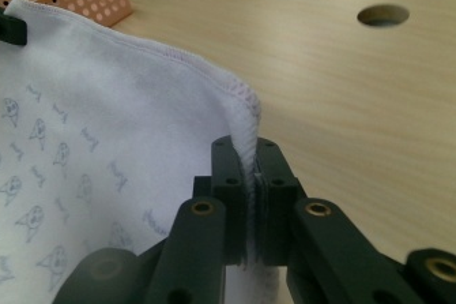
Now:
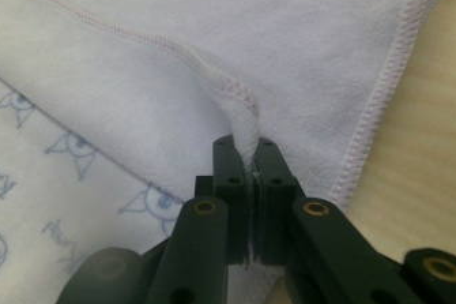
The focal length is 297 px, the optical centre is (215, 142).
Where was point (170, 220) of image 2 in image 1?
hidden
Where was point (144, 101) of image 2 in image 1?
hidden
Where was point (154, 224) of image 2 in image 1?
hidden
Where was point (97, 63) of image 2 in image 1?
hidden
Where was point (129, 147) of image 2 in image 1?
hidden
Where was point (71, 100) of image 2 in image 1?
hidden
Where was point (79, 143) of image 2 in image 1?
hidden
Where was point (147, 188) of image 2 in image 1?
hidden
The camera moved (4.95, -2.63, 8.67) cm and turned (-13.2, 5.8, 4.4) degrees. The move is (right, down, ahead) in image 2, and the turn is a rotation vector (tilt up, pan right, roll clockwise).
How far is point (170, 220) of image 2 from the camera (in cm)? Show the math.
In image 1: hidden, so can't triangulate
Depth ≈ 10.0 cm
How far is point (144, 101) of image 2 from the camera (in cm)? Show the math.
In image 1: hidden, so can't triangulate
Depth ≈ 14.0 cm
